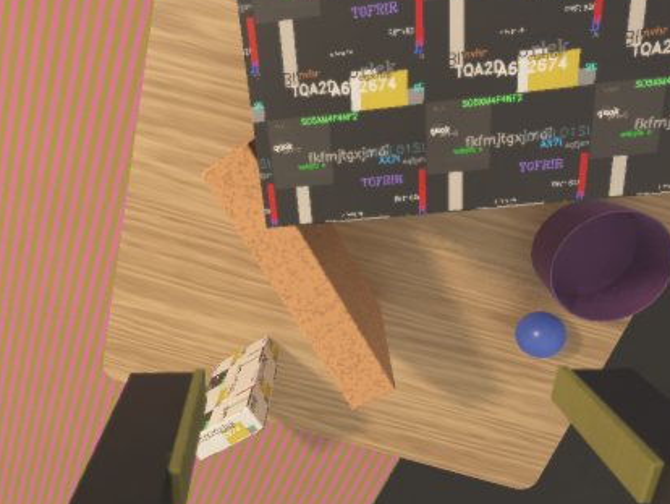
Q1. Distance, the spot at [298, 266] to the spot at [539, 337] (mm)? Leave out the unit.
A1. 207

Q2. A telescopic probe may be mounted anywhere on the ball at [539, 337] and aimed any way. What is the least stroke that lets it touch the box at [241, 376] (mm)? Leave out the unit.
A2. 183

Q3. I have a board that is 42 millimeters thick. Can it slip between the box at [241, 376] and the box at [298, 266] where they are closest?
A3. Yes

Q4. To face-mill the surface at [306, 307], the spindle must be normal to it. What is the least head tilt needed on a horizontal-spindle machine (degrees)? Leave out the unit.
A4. 90

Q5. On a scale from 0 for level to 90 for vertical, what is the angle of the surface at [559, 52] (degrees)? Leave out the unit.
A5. 0

